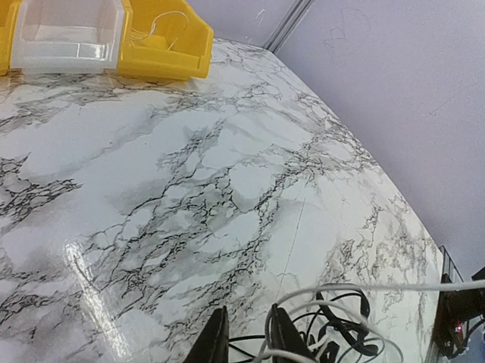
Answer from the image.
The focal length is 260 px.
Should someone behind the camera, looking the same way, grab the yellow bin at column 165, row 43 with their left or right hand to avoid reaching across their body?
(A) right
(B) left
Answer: B
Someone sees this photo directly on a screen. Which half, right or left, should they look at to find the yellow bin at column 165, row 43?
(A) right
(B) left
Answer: B
